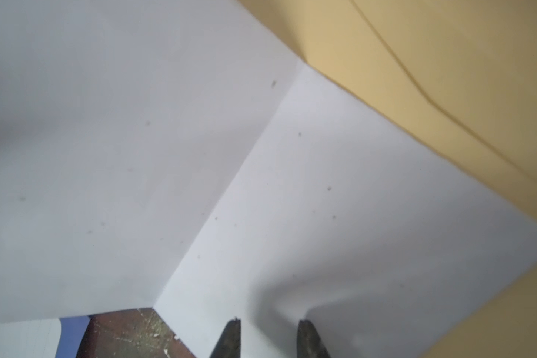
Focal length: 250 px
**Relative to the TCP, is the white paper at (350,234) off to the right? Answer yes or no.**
yes

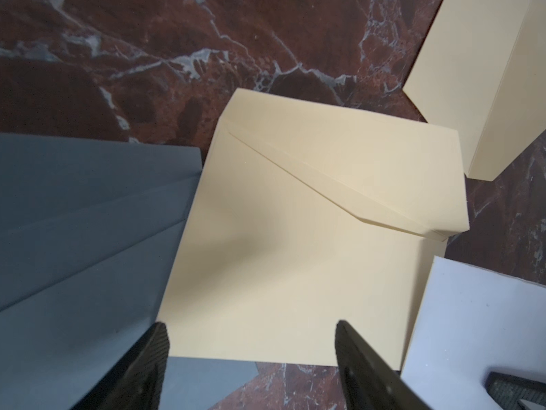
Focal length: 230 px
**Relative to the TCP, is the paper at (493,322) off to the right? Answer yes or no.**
yes

